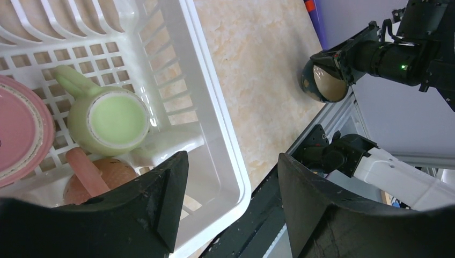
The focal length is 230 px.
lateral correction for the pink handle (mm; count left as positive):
130
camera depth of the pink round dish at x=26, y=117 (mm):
173
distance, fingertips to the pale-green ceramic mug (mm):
141
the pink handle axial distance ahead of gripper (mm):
23
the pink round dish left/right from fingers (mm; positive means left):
155
